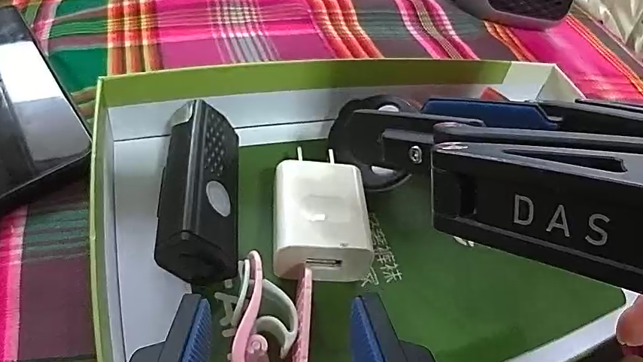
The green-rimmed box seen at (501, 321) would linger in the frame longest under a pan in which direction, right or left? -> right
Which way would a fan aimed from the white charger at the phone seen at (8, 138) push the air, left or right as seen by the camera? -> left
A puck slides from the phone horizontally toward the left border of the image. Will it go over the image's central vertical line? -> no
